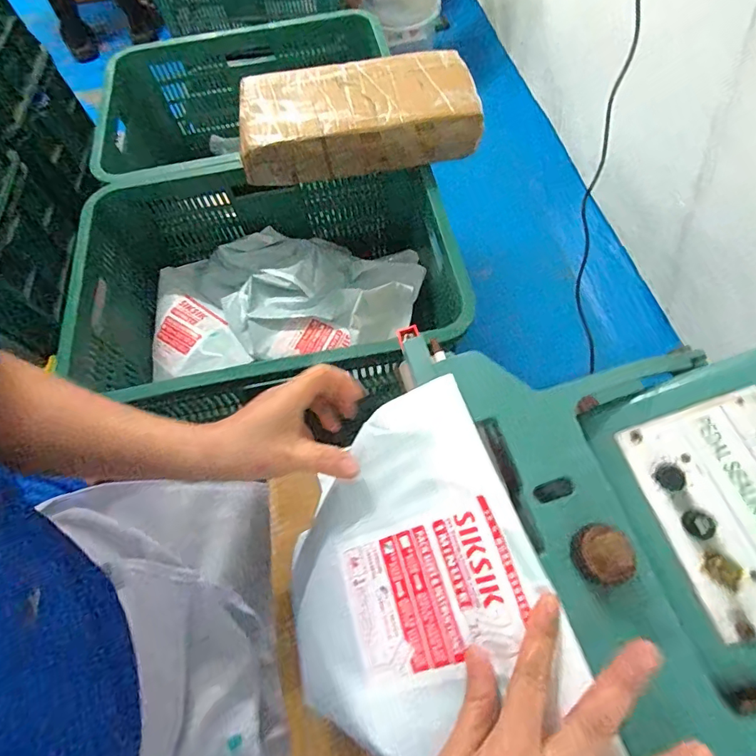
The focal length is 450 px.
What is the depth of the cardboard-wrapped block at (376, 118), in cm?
67.1
